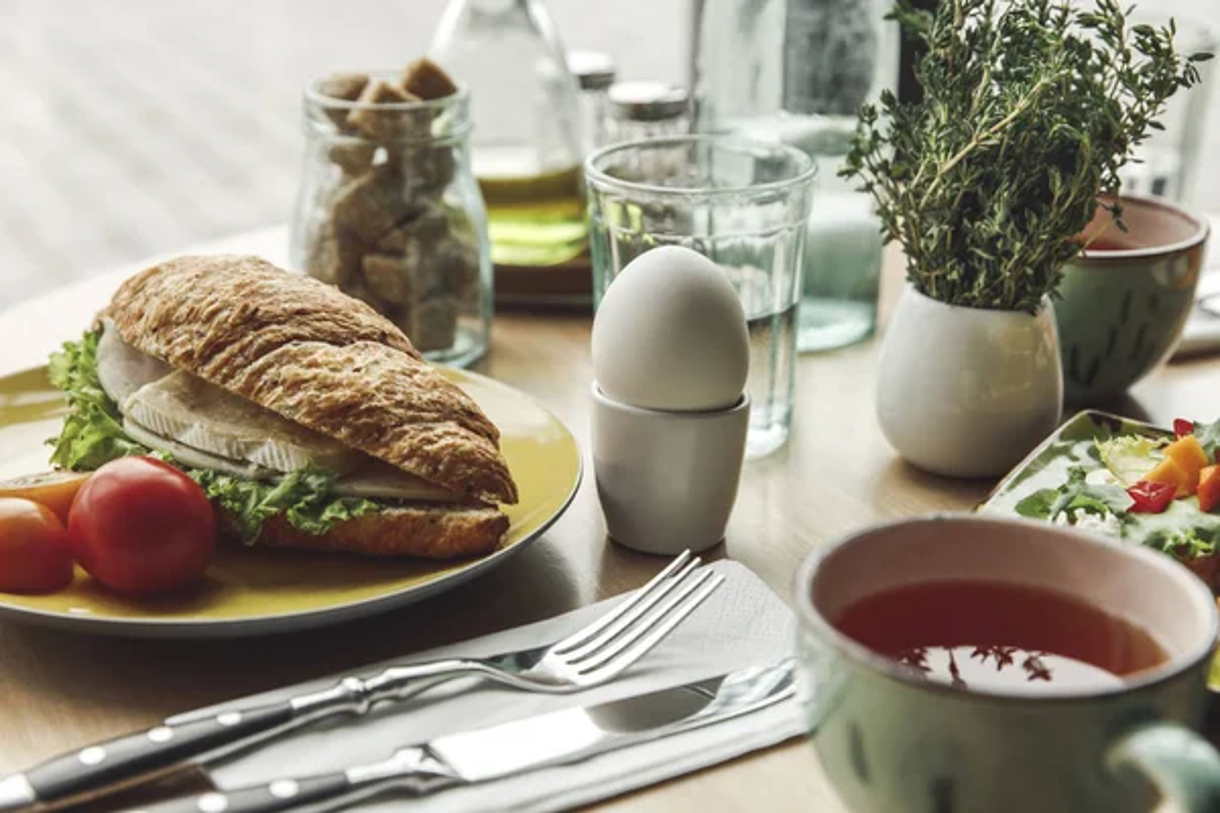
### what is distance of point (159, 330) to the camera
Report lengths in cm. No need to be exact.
76 cm.

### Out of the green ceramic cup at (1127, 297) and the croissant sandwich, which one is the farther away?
The green ceramic cup.

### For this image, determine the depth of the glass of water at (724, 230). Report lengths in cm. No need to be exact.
82 cm.

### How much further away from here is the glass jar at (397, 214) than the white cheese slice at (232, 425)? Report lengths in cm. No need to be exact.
14 cm.

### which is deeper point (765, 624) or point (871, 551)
Point (765, 624).

